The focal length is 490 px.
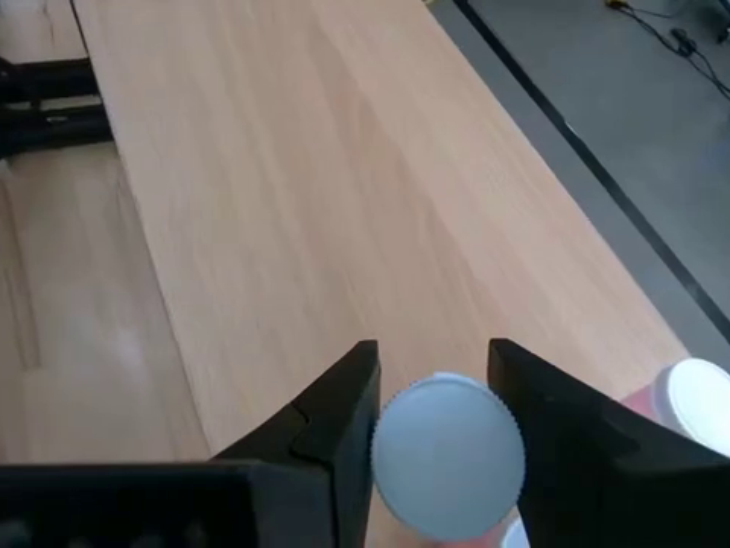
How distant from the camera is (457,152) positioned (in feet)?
0.793

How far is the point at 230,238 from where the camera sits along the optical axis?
0.193 metres

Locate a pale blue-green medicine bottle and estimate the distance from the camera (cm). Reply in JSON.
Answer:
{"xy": [444, 455], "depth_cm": 8.0}

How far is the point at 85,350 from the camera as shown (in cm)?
30.4

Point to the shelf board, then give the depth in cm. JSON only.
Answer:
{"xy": [326, 181], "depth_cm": 21.7}

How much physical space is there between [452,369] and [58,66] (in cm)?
39.2

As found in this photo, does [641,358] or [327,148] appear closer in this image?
[641,358]

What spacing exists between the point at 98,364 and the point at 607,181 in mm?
1851

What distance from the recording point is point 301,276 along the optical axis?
19.0cm

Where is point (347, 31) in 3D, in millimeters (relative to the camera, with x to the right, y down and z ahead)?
(-9, -136, 276)

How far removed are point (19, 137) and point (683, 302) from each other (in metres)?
1.745

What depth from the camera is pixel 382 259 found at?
201 mm

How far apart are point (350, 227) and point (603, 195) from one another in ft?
5.806

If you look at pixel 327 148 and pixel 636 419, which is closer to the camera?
pixel 636 419

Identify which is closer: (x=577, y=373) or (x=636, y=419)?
(x=636, y=419)

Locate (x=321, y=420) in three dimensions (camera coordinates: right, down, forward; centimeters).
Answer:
(-0.6, 2.0, 6.9)

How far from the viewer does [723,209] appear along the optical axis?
1818mm

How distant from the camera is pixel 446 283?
201mm

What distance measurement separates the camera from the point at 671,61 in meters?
2.327
